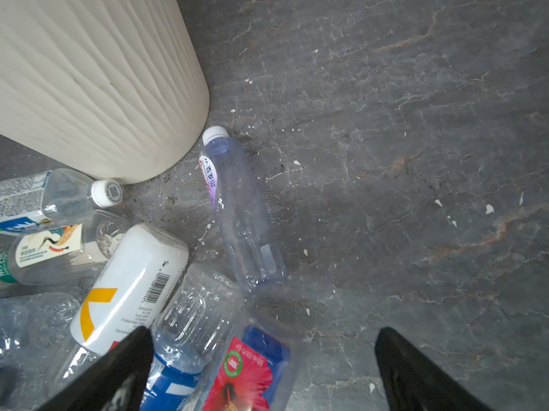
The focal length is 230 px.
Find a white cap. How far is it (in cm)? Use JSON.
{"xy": [107, 189], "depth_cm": 27.1}
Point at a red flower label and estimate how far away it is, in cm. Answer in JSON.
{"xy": [244, 378], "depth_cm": 16.8}
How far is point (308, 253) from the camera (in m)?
0.254
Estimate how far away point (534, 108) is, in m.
0.266
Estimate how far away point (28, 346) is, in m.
0.237
